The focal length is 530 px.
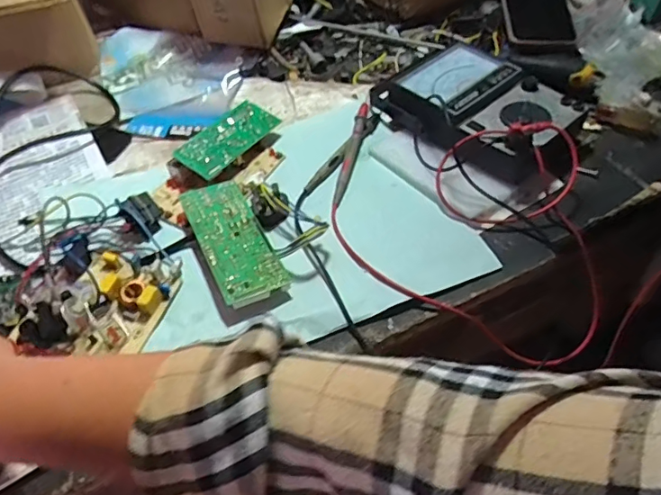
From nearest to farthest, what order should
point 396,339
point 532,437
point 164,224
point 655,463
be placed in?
point 655,463
point 532,437
point 396,339
point 164,224

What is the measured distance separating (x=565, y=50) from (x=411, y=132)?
21.9 cm

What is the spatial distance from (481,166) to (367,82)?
0.576 ft

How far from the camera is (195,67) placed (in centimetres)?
62.8

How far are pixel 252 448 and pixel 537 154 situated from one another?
344 millimetres

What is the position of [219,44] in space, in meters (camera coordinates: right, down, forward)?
(-0.135, -0.247, 0.642)

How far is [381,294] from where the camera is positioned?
422 millimetres

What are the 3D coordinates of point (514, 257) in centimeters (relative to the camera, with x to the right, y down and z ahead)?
(15.5, 0.9, 44.5)

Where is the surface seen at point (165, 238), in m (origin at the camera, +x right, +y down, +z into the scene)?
(-0.153, -0.009, 0.489)

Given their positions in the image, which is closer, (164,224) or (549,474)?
(549,474)

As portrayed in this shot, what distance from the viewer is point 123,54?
0.641 metres

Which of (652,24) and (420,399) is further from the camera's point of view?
(652,24)

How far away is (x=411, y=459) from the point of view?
210 millimetres

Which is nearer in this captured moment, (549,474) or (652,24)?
(549,474)

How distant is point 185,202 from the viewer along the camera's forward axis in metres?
0.481

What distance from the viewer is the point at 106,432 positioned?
0.834ft

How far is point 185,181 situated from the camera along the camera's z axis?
518 mm

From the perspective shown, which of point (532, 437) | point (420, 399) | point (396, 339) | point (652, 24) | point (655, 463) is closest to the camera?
point (655, 463)

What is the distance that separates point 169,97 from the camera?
0.603 m

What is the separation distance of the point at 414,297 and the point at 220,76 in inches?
14.16

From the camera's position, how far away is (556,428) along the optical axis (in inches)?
7.82

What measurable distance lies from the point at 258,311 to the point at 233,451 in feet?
0.643

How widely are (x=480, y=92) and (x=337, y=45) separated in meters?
0.228
